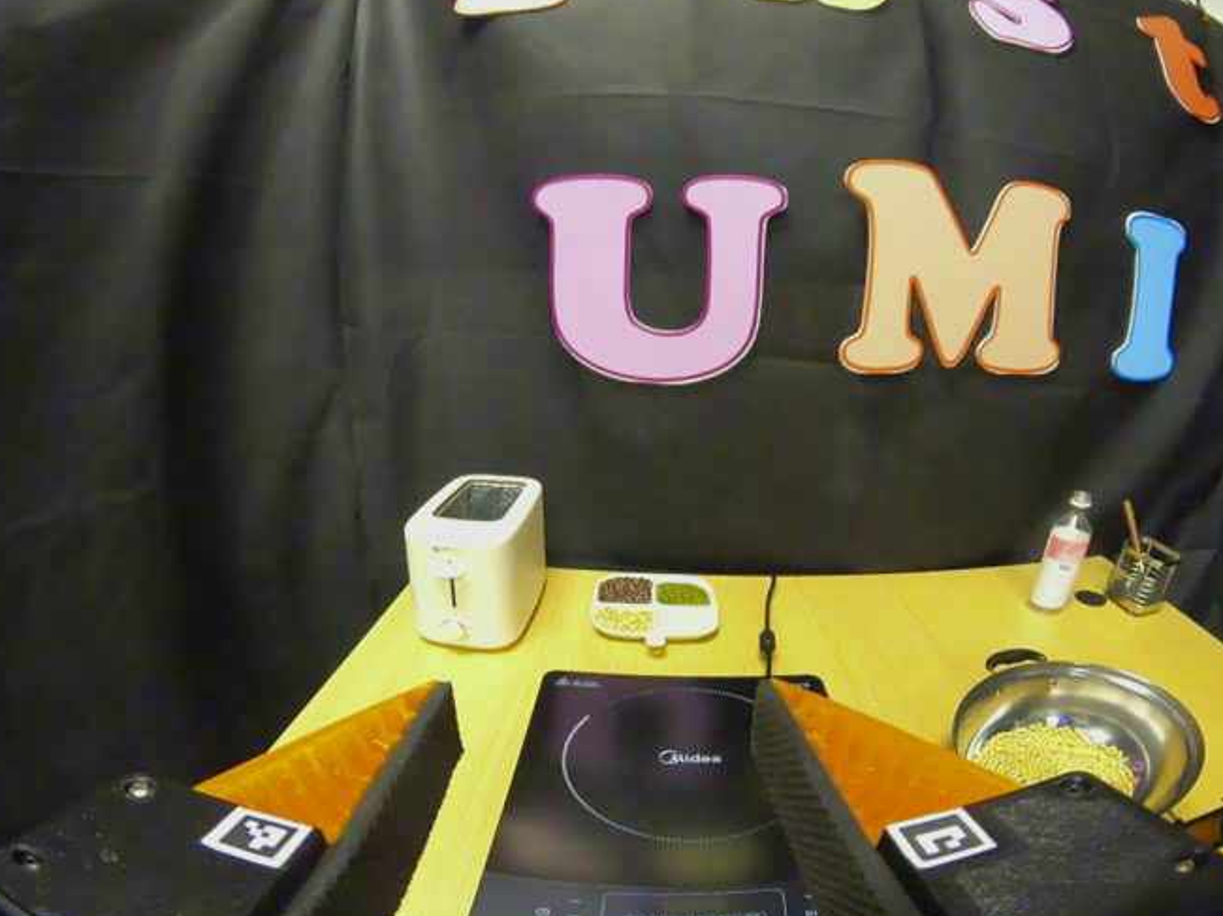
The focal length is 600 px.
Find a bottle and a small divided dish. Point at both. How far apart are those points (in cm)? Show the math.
Bottle: at (1071, 529), depth ≈ 59.3 cm
Small divided dish: at (653, 608), depth ≈ 69.7 cm
Difference in the image plane ≈ 54.7 cm
Depth difference = 69.7 - 59.3 = 10.4 cm
Total distance = √(difference in the image plane² + depth difference²) = √(54.7² + 10.4²) = 55.7 cm
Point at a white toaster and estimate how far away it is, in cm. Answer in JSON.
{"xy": [478, 567], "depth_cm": 57.6}
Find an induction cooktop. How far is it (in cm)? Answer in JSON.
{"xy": [636, 871], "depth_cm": 28.1}
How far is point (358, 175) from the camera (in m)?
0.702
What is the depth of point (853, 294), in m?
0.681
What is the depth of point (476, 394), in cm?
77.0
